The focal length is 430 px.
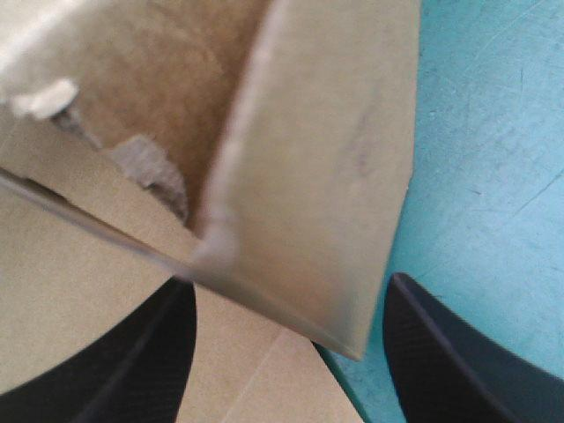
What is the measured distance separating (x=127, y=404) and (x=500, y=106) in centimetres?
22.6

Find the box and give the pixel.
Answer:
(308, 176)

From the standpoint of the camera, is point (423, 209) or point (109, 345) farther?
point (423, 209)

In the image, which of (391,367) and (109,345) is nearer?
(109,345)

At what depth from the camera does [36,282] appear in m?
0.292

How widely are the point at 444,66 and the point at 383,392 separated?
0.177m

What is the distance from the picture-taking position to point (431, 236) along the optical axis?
0.227 metres

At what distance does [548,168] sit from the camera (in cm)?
21.6

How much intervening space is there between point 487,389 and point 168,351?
0.065 m

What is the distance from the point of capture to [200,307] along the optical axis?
255mm

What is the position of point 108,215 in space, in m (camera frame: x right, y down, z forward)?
(-0.112, 0.016, 0.285)

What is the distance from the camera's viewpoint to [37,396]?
6.6cm

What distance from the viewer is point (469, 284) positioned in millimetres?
216

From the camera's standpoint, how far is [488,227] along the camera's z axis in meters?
0.219

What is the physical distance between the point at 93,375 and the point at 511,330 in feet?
0.642

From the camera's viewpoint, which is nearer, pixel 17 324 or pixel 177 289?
pixel 177 289

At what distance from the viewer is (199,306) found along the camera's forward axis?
25.5 centimetres

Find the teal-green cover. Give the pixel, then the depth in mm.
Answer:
(493, 132), 229 mm

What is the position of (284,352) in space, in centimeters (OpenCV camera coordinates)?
(0.2, 8.7, 23.6)
